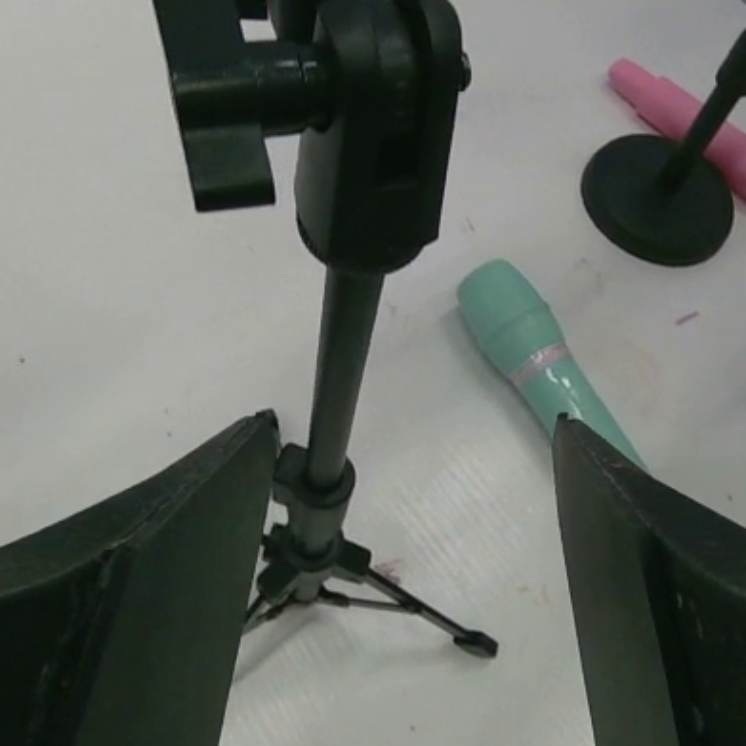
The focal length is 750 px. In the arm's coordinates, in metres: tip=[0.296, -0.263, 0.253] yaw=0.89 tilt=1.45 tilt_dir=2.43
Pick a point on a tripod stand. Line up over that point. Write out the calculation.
Tripod stand: at (338, 353)
Spot straight below the gripper: (333, 657)
Gap right in the image ~ -0.016 m
Gap up in the image ~ 0.015 m
Image right, in the arm's axes = (cos(yaw), sin(yaw)) = (cos(0.89), sin(0.89)) = (0.629, 0.777)
Image up, in the arm's axes = (-sin(yaw), cos(yaw)) = (-0.777, 0.629)
Move = gap right * image right + gap up * image up = -0.016 * (0.629, 0.777) + 0.015 * (-0.777, 0.629) = (-0.022, -0.003) m
Goal = tip + move = (0.296, -0.263) + (-0.022, -0.003) = (0.274, -0.266) m
Distance to move = sqrt((-0.022)**2 + (-0.003)**2) = 0.022 m
Lined up before the move (within 0.02 m)? 0.022 >= 0.02, so no
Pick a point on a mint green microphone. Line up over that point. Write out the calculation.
Mint green microphone: at (544, 380)
Spot straight below the gripper: (333, 657)
Gap right in the image ~ 0.099 m
Gap up in the image ~ 0.135 m
Image right, in the arm's axes = (cos(yaw), sin(yaw)) = (cos(0.89), sin(0.89)) = (0.629, 0.777)
Image up, in the arm's axes = (-sin(yaw), cos(yaw)) = (-0.777, 0.629)
Move = gap right * image right + gap up * image up = 0.099 * (0.629, 0.777) + 0.135 * (-0.777, 0.629) = (-0.043, 0.162) m
Goal = tip + move = (0.296, -0.263) + (-0.043, 0.162) = (0.253, -0.101) m
Distance to move = sqrt((-0.043)**2 + 0.162**2) = 0.168 m
Lined up before the move (within 0.02 m)? 0.168 >= 0.02, so no
